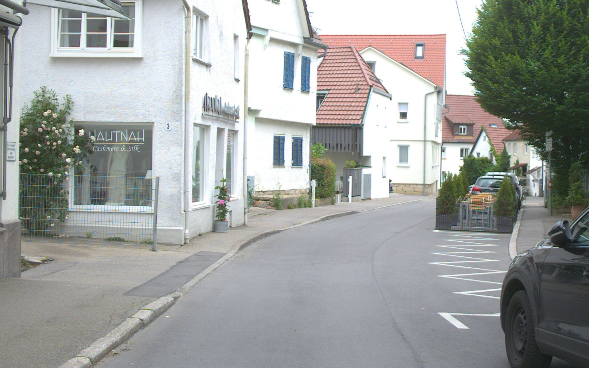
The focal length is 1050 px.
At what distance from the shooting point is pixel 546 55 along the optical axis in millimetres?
34177

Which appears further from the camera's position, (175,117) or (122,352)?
(175,117)

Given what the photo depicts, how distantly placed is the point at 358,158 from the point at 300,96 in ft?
58.0

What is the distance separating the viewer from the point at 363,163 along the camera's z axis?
168 ft

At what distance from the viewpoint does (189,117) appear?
20.0 meters

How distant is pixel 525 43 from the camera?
35.0 m

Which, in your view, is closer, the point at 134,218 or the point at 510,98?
the point at 134,218

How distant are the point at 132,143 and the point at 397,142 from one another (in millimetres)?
38076

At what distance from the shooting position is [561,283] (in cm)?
746

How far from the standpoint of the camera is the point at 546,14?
3449 cm

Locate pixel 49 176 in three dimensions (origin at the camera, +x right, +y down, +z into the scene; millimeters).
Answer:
(-4595, -72, 19850)

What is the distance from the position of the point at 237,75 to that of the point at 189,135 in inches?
185

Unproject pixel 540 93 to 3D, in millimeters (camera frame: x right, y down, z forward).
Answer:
(8076, -2796, 34247)

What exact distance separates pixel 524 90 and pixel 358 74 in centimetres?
2238

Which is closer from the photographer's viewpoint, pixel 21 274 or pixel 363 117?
pixel 21 274

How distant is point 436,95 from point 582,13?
37.6 meters

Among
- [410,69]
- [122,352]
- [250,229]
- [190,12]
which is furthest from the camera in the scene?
[410,69]

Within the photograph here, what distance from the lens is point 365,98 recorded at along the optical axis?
178 ft

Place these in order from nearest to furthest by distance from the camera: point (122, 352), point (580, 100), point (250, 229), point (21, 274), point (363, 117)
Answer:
point (122, 352) < point (21, 274) < point (250, 229) < point (580, 100) < point (363, 117)

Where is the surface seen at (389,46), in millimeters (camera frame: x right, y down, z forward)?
(7327, -10071, 79758)

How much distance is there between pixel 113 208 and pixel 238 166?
21.0 ft

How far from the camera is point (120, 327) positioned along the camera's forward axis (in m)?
9.98

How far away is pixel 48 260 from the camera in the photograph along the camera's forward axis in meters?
17.0
